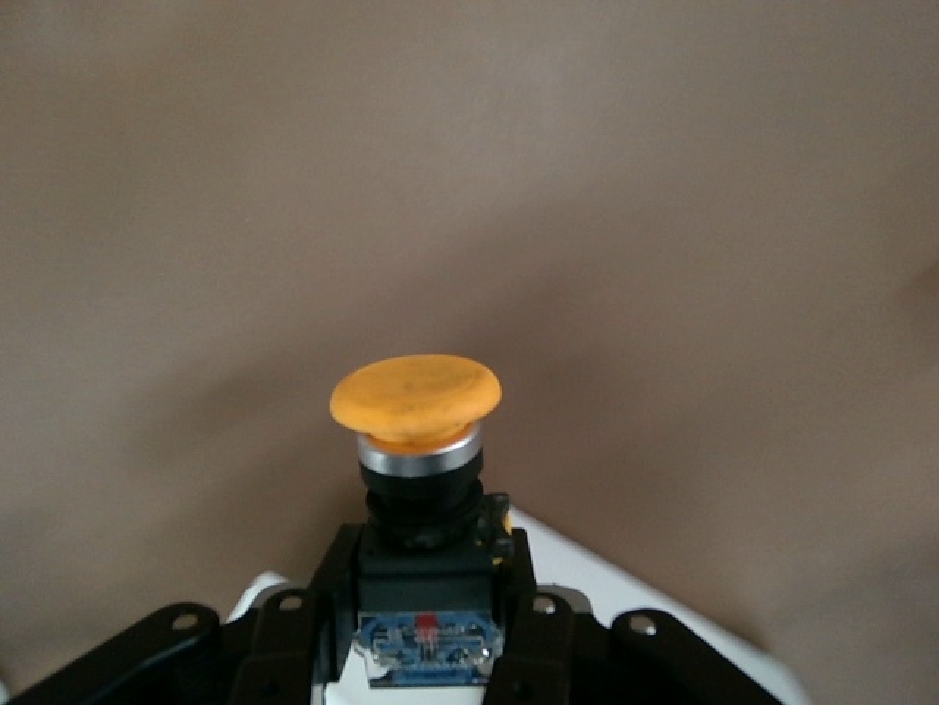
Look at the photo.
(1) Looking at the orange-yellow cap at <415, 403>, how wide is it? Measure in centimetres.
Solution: 3.9 centimetres
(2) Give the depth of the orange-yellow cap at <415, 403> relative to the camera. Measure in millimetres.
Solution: About 129 millimetres from the camera.
